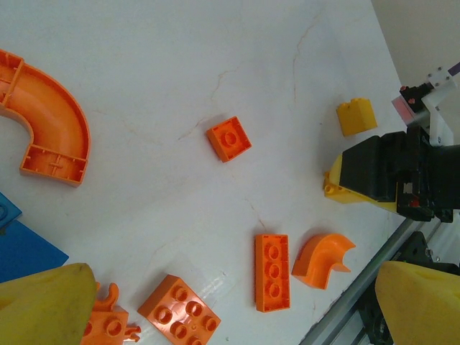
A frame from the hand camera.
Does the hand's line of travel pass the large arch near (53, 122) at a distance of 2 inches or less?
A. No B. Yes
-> A. No
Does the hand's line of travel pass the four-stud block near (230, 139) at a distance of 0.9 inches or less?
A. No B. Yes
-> B. Yes
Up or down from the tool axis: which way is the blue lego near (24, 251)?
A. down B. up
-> A. down
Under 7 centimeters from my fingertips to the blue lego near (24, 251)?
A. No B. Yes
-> A. No
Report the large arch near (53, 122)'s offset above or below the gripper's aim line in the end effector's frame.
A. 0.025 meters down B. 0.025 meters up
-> B. 0.025 meters up
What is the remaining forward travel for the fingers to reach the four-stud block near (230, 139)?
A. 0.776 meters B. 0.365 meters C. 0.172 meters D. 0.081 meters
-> C. 0.172 meters
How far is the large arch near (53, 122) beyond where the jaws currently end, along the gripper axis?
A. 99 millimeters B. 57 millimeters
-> A. 99 millimeters
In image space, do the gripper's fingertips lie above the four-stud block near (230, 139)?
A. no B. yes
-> A. no
